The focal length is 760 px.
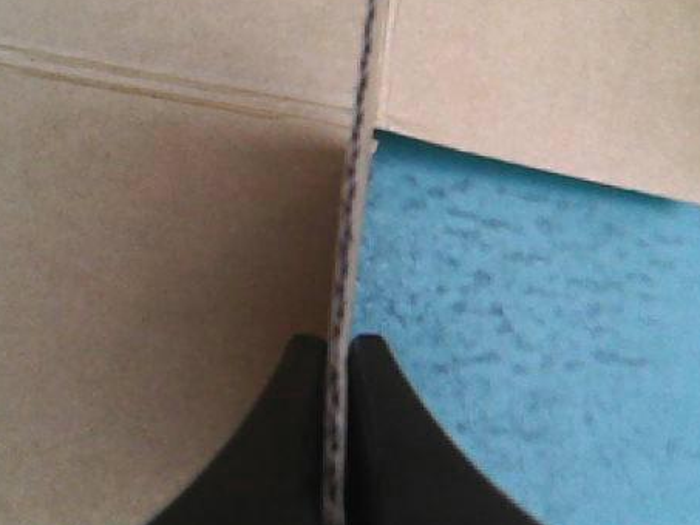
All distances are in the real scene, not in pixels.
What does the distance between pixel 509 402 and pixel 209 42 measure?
124 mm

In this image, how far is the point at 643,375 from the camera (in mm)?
222

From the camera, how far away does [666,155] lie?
0.217 m

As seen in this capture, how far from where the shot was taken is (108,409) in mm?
188

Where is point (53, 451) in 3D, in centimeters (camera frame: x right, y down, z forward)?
(-7.0, 4.4, 18.5)

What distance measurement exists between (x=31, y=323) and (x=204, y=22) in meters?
0.085

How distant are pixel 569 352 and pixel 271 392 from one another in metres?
0.136

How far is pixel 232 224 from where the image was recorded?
192 millimetres

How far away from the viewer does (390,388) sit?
101 mm

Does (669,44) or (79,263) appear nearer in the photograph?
(79,263)

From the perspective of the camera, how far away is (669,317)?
0.732ft

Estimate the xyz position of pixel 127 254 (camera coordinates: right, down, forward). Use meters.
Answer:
(-0.055, -0.002, 0.187)

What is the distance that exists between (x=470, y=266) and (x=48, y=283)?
108 millimetres

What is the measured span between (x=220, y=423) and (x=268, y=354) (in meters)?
0.020

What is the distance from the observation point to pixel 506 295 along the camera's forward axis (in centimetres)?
21.2

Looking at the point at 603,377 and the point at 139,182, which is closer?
the point at 139,182

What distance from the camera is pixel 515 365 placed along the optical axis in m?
0.213

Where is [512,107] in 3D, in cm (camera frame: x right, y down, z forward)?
(4.4, -4.3, 20.8)

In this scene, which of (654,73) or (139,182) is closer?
(139,182)

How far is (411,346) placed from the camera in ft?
0.675
